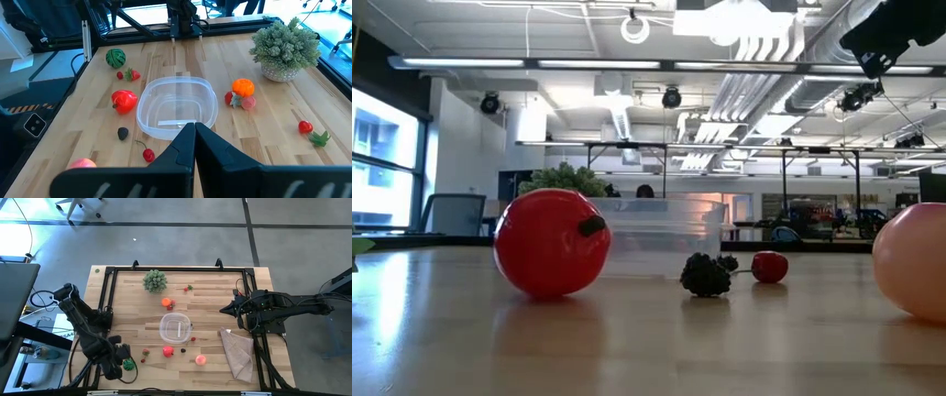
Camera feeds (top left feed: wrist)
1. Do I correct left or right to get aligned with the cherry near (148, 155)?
left
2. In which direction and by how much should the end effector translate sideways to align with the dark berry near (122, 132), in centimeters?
left 13.6
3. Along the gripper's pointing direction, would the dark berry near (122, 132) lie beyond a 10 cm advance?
yes
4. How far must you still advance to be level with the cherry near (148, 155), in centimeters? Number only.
18.9
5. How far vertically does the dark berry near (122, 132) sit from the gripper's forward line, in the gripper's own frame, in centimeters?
down 14.8
